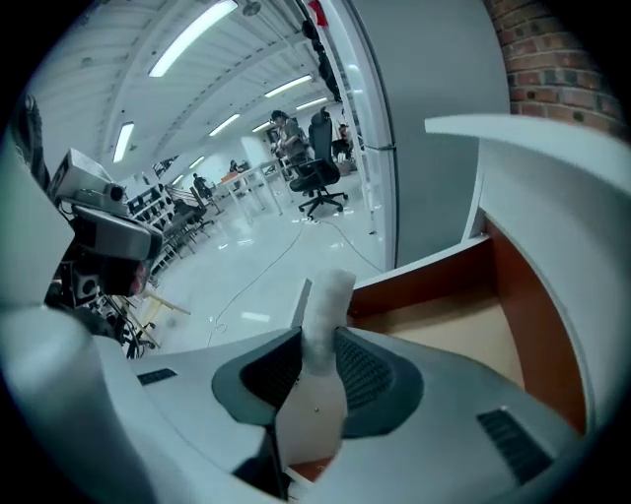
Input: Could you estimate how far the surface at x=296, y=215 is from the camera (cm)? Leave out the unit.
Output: 207.3
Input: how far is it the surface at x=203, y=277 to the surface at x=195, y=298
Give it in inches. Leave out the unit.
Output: 13.7
